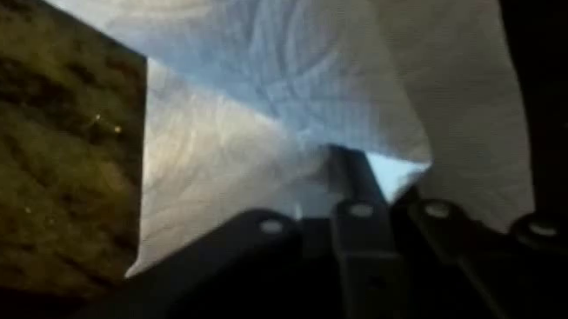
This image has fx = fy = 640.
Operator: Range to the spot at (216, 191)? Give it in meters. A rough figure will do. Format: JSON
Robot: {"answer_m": 0.18}
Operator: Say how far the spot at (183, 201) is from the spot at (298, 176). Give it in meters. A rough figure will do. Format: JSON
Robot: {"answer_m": 0.03}
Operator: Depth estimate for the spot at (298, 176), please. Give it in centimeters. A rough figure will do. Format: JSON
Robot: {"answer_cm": 17}
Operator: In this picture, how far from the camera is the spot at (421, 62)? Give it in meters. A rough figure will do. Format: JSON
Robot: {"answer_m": 0.16}
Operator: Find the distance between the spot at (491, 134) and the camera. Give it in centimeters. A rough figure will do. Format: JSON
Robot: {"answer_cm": 16}
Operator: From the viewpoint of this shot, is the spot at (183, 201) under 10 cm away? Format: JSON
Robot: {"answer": false}
